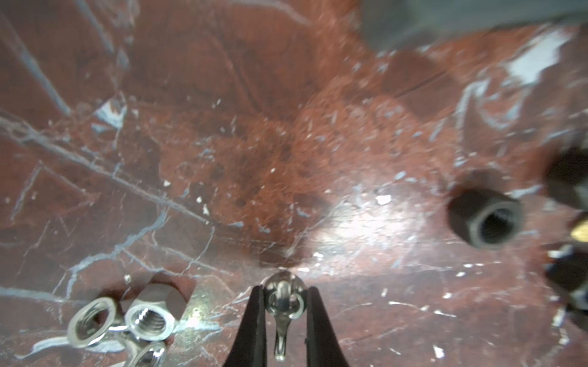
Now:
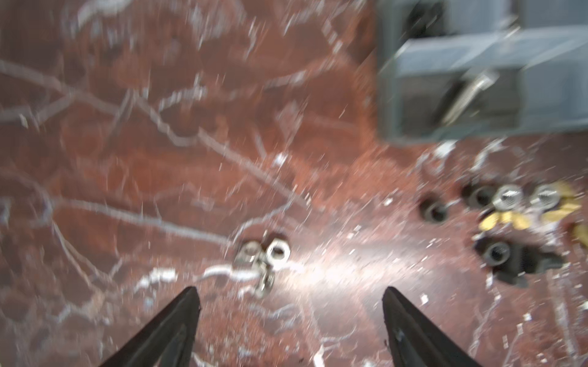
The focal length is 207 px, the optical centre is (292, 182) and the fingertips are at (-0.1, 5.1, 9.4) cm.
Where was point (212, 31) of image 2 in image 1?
out of view
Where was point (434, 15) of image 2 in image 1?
out of view
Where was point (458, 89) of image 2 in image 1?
out of view
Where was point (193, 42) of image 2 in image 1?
out of view
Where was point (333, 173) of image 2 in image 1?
[252, 143]
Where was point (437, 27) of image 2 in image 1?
out of view
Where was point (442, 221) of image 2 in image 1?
[499, 239]
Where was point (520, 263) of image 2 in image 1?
out of view
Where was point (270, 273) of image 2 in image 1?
[152, 345]
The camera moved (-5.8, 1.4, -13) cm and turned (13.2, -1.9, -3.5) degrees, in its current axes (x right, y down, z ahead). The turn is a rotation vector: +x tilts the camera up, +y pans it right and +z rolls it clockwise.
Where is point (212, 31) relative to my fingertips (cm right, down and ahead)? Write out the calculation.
Same point in image 1: out of view, so can't triangulate
Estimated depth ~ 21.1 cm
Right of the camera ~ -8.2 cm
Down from the camera ~ -14.5 cm
From the fingertips = (right, down, depth) - fingertips = (-8.2, -14.5, 21.1) - (-0.1, 5.1, 9.4) = (-8.1, -19.6, 11.7) cm
If I closed now, would that point be between the fingertips? no
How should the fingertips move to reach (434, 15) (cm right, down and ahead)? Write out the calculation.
Same point in image 1: out of view, so can't triangulate
Estimated depth ~ 18.5 cm
Right of the camera ~ 12.7 cm
Down from the camera ~ -14.1 cm
From the fingertips = (right, down, depth) - fingertips = (12.7, -14.1, 18.5) - (-0.1, 5.1, 9.4) = (12.8, -19.2, 9.1) cm
If I closed now, would that point be between the fingertips? no
